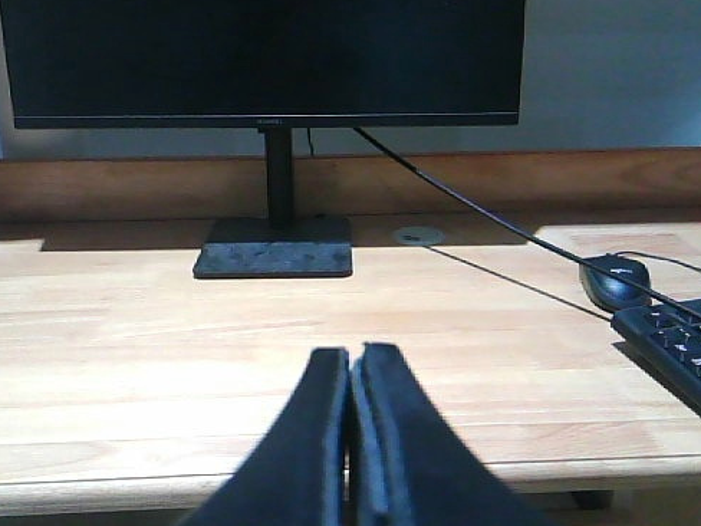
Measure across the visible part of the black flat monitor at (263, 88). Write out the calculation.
Real span ≈ 54.2 cm
Edges: (9, 88), (519, 88)
Span in pixels = 519 - 9 = 510 px
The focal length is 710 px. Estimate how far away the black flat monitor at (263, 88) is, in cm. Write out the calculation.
Distance from the camera = focal length × real span / span in pixels = 710 × 54.2 / 510 = 75.5 cm
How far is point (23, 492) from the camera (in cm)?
47.4
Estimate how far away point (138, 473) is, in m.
0.487
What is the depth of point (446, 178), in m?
0.943
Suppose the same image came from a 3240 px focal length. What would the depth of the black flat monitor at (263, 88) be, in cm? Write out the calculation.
Distance from the camera = focal length × real span / span in pixels = 3240 × 54.2 / 510 = 344.3 cm
